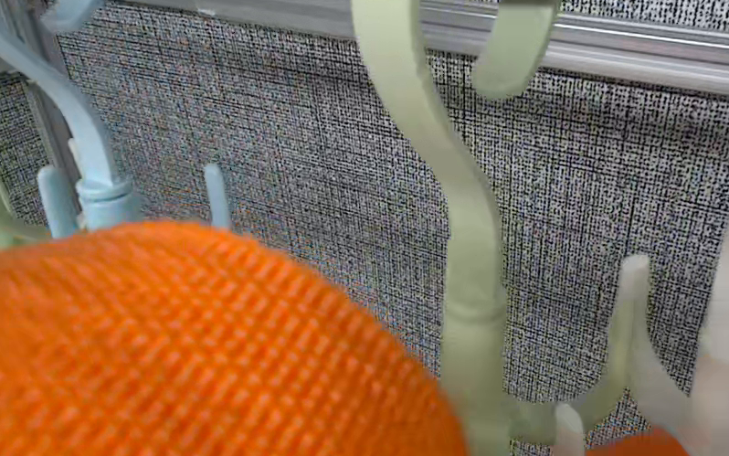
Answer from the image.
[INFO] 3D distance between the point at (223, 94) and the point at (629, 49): 43.8 cm
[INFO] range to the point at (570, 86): 46.0 cm
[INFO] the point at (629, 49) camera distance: 39.6 cm
